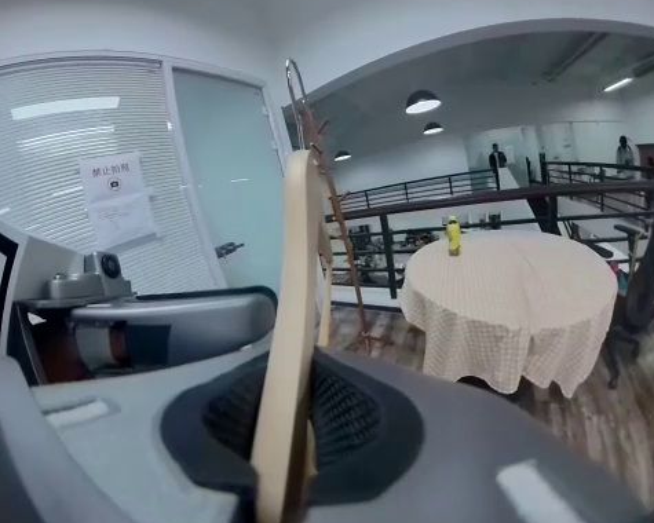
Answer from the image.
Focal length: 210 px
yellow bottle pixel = (452,234)
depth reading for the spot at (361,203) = 8.1 m
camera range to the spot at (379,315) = 2.0 m
